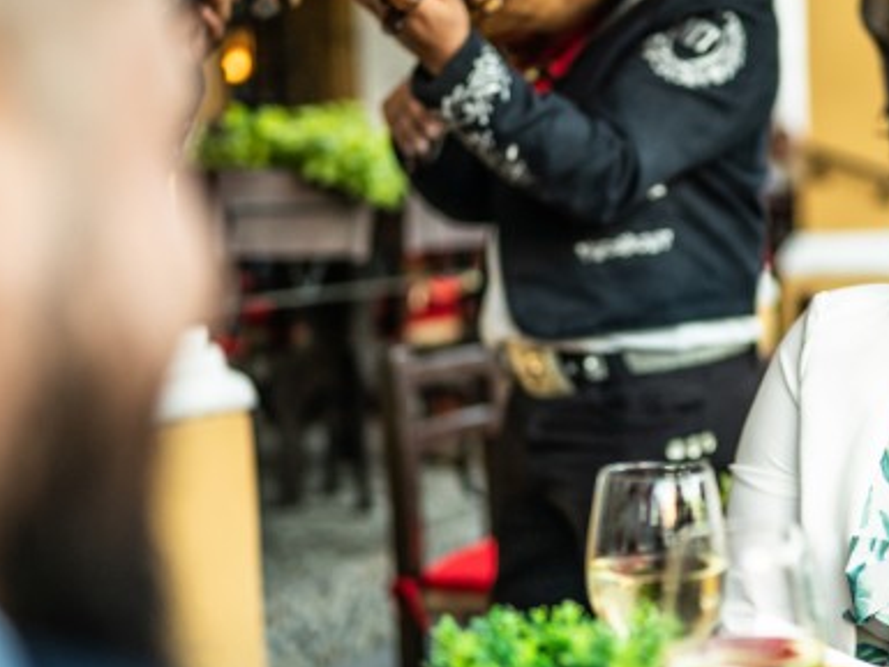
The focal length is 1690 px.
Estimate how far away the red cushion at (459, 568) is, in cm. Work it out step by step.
Endpoints: (423, 570), (497, 570)
Actual size ≈ 16.8 cm
Size in pixels = 497 - 423 = 74 px
Depth = focal length * actual size / size in pixels = 1690 * 16.8 / 74 = 383.7 cm
